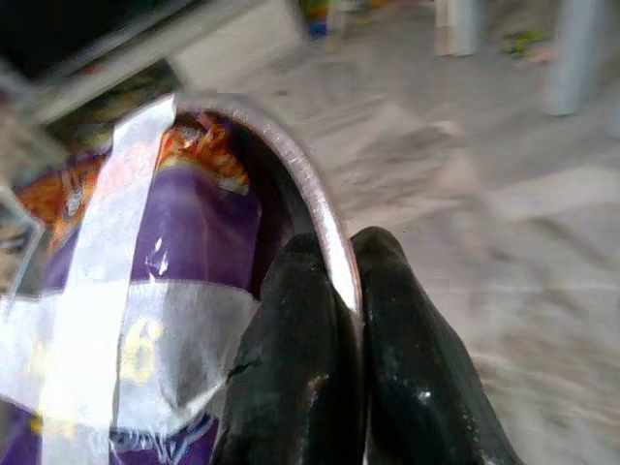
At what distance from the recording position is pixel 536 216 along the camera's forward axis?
2.804 feet

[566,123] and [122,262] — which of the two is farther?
[566,123]

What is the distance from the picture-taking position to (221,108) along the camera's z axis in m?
0.115

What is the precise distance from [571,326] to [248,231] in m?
0.857

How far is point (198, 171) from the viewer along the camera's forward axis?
4.22 inches

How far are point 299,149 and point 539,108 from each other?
44.10 inches

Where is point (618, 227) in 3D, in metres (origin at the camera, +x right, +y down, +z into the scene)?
(0.628, -0.002, 0.795)

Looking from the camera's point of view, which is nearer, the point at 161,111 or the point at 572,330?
the point at 161,111

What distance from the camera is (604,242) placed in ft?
2.604

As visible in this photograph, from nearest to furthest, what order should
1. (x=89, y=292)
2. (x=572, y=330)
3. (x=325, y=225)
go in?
(x=325, y=225), (x=89, y=292), (x=572, y=330)

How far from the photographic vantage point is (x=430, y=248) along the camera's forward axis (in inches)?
35.37

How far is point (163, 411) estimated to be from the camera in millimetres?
86

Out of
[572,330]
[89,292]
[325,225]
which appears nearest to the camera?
[325,225]

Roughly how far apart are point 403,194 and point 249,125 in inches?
37.20

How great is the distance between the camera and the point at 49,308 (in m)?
0.115

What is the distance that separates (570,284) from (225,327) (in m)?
0.883

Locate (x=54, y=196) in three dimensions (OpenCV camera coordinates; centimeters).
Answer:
(-8.9, -1.1, 13.5)

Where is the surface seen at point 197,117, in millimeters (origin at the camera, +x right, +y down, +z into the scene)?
(-33, -32, 115)

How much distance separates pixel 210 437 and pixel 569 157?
103.6 centimetres

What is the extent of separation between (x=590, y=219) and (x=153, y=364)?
0.959 m

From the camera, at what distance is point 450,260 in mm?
867

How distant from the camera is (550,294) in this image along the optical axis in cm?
78.8

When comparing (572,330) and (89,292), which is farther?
(572,330)
